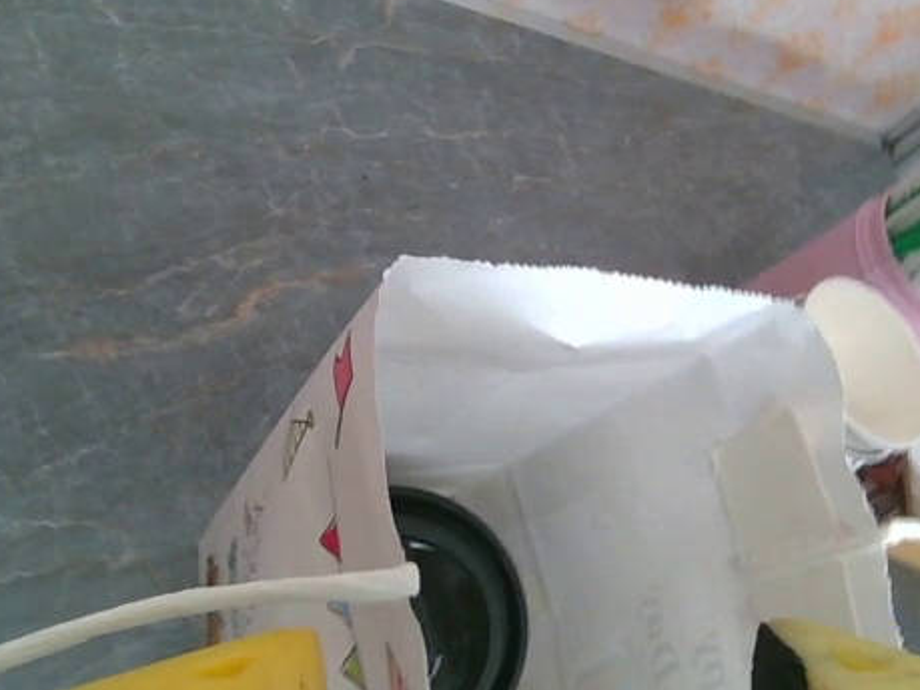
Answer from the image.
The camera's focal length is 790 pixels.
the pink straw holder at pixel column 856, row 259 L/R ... right
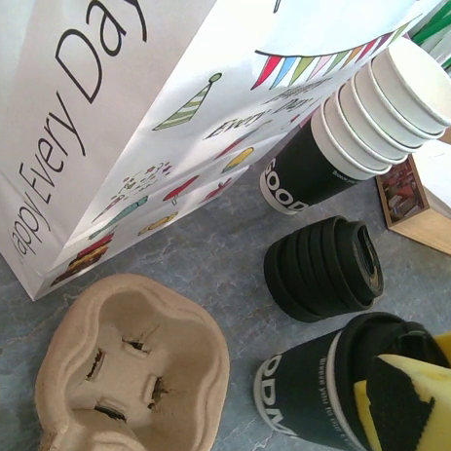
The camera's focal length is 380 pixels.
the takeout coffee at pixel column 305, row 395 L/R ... right
